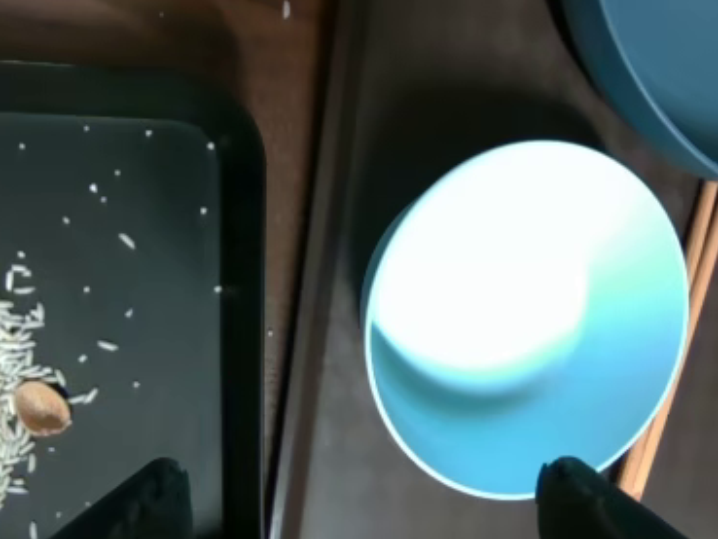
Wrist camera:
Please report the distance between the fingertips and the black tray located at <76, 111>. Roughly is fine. 162 mm
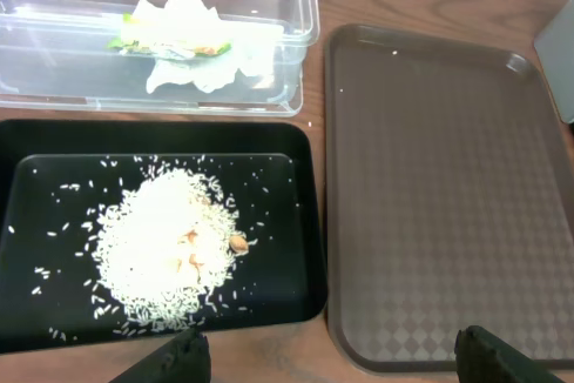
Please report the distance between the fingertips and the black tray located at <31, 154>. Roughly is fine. 374 mm
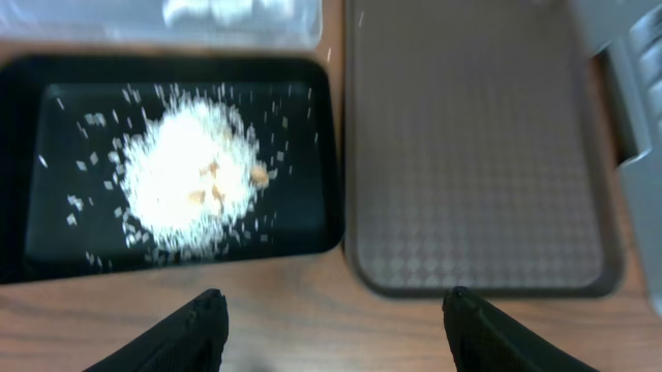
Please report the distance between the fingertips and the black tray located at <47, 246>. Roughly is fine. 294 mm
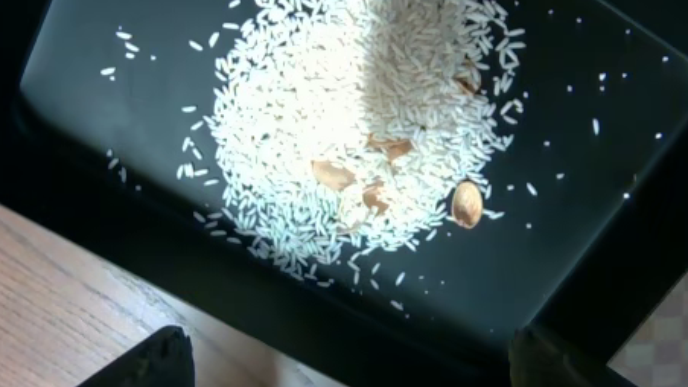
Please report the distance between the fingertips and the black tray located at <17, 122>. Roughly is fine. 190 mm
